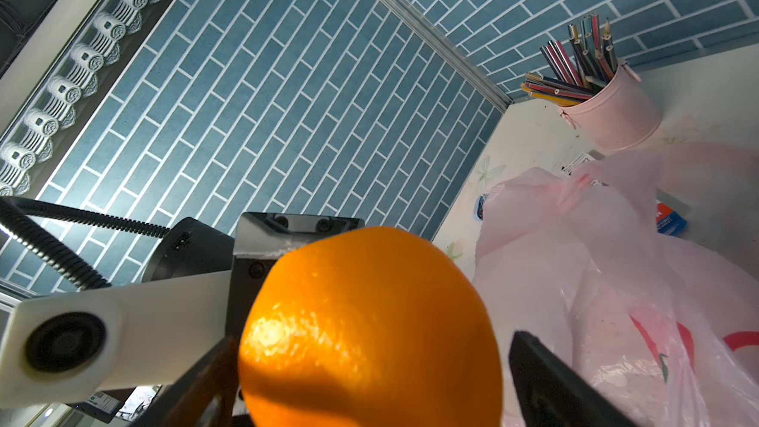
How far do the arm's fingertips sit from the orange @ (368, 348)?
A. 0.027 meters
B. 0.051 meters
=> A
